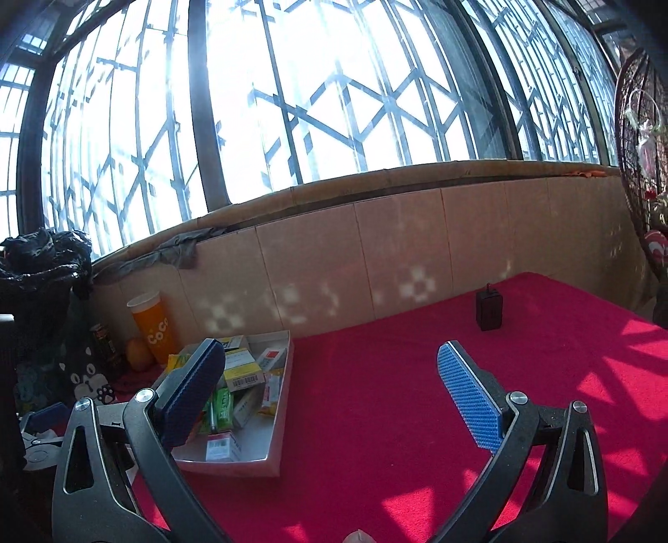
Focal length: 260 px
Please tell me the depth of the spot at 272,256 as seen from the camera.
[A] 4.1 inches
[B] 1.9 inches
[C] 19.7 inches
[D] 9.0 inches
C
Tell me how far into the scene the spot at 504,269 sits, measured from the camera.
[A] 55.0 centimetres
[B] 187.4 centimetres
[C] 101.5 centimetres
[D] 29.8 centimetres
A
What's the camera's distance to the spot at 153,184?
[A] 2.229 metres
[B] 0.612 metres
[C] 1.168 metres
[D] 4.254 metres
B
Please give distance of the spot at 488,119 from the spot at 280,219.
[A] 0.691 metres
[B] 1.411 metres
A
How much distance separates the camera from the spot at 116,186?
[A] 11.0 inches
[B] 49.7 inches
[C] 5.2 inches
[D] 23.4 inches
D
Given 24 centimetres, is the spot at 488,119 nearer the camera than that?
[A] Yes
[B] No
B
